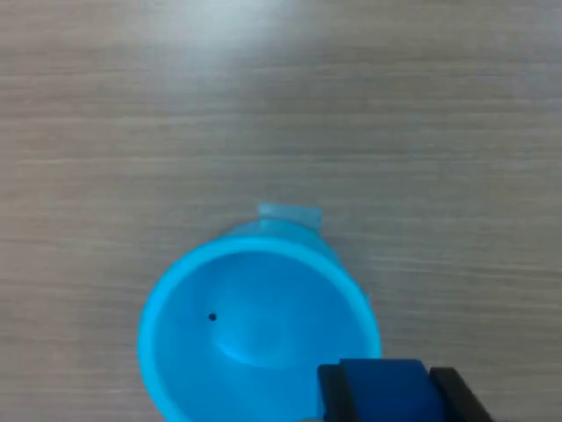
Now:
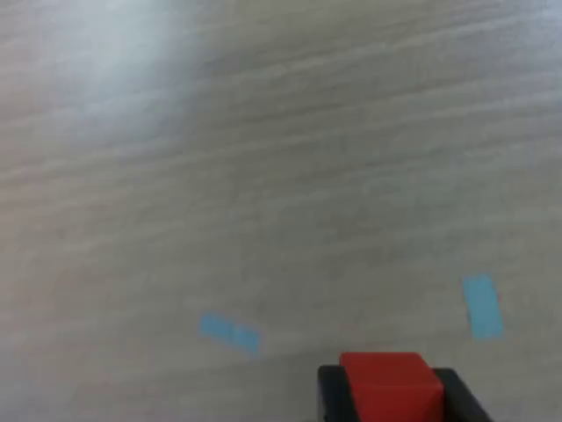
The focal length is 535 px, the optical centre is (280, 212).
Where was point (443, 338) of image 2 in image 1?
out of view
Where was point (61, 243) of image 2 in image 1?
[503, 160]
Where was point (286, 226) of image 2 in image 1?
out of view
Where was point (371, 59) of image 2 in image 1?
out of view
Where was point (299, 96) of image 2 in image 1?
out of view
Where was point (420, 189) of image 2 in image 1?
out of view
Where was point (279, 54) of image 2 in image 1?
out of view
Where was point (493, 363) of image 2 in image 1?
out of view
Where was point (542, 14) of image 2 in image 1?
out of view
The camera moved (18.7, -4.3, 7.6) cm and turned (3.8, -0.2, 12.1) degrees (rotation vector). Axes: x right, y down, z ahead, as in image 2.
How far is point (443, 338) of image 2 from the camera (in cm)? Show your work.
Same point in image 1: out of view, so can't triangulate
Depth ≈ 19.9 cm
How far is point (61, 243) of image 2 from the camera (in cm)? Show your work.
Same point in image 1: (503, 160)
Lens distortion: small
Corrected for the turn = (503, 160) rotated by (-3.8, 0.2, -12.1) degrees = (492, 150)
Parallax in x = 492 - 61 = 431 px
Pixels from centre = 492 - 280 = 212 px
Depth = (focal length · move right - pixels from centre · move ahead) / parallax = (535 · 18.7 - 212 · 7.6) / 431 = (10004.5 - 1611.2) / 431 = 8393.3 / 431 = 19.5 cm
